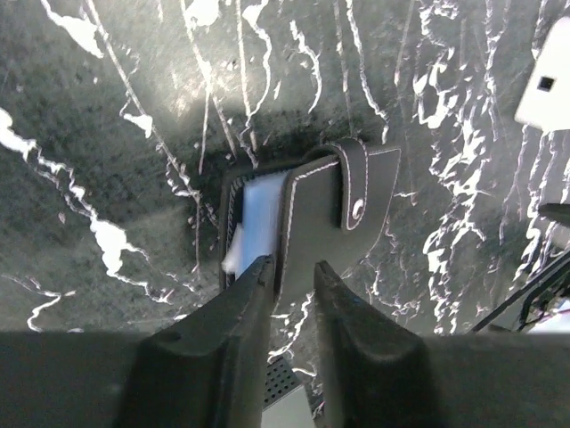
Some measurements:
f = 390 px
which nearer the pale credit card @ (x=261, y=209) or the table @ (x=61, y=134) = The table
